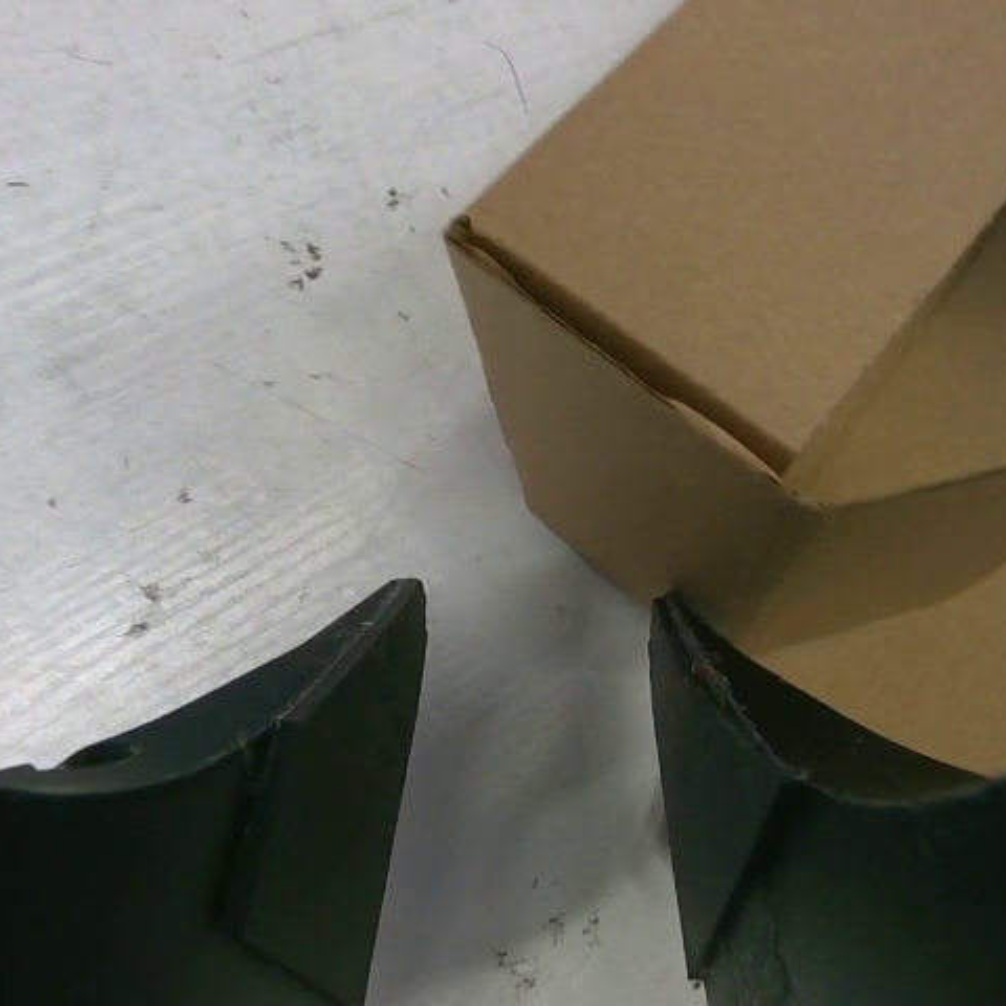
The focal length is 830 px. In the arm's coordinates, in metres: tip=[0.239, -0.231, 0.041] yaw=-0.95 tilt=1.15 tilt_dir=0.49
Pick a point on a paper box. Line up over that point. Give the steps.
Paper box: at (856, 372)
Where the gripper would land: (502, 622)
Error right in the picture: about 0.015 m
Error up in the picture: about 0.016 m
Picture right, in the arm's axes = (cos(yaw), sin(yaw)) = (cos(-0.95), sin(-0.95)) = (0.582, -0.813)
Picture up, in the arm's axes = (-sin(yaw), cos(yaw)) = (0.813, 0.582)
Move = error right * picture right + error up * picture up = 0.015 * (0.582, -0.813) + 0.016 * (0.813, 0.582) = (0.022, -0.003) m
New position = tip + move = (0.239, -0.231) + (0.022, -0.003) = (0.261, -0.234) m
Length of the move = sqrt(0.022^2 + (-0.003)^2) = 0.022 m
Lined up already (within 0.02 m)? 0.022 >= 0.02, so no
